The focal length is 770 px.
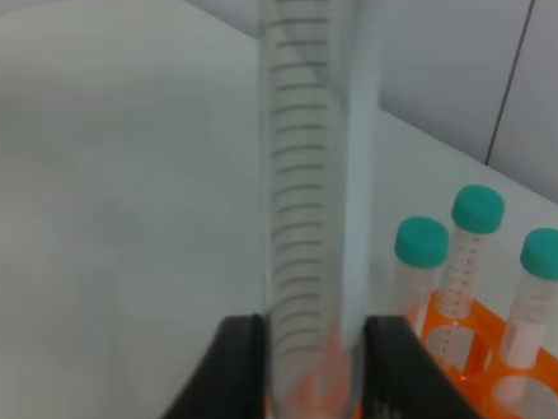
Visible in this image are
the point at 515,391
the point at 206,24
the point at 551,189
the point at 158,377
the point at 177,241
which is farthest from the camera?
the point at 206,24

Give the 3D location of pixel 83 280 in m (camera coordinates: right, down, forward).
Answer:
(-0.113, 0.041, 0.454)

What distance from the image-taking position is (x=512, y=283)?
47.7 cm

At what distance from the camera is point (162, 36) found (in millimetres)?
712

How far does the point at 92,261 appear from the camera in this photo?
0.468 meters

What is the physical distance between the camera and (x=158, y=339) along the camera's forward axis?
42.2 cm

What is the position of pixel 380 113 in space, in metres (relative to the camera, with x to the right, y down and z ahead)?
(0.083, -0.078, 0.627)

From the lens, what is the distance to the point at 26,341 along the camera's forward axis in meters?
0.414

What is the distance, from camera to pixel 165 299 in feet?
1.465

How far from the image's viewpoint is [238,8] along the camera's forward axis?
2.481 ft

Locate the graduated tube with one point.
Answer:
(313, 185)

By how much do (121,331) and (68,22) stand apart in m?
0.390

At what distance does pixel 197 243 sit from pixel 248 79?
0.722ft

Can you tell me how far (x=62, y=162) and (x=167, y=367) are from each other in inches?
7.90

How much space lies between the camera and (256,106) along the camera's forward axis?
628 mm

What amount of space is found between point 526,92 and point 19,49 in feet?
1.376

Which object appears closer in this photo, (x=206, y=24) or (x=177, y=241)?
(x=177, y=241)

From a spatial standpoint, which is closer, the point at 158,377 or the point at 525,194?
the point at 158,377
